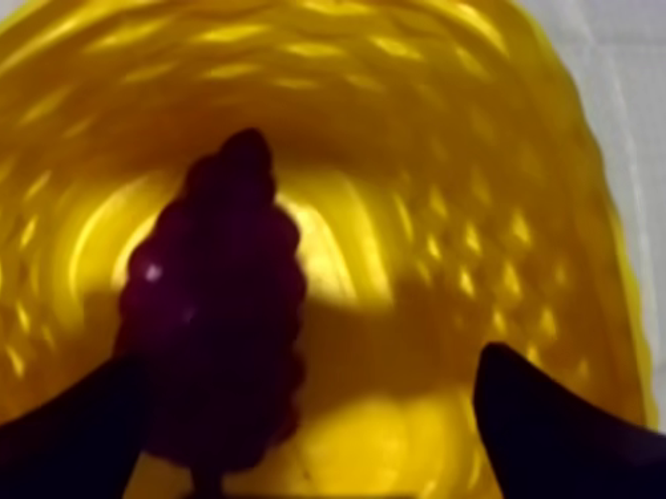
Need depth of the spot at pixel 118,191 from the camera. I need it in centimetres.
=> 18.0 centimetres.
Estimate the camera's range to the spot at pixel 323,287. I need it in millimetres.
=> 197 millimetres.
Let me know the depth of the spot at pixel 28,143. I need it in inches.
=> 4.8 inches.
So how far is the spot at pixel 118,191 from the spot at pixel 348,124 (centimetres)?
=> 8.8 centimetres.
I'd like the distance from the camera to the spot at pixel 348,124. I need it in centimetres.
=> 17.7 centimetres.
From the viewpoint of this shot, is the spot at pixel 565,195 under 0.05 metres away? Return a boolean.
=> False
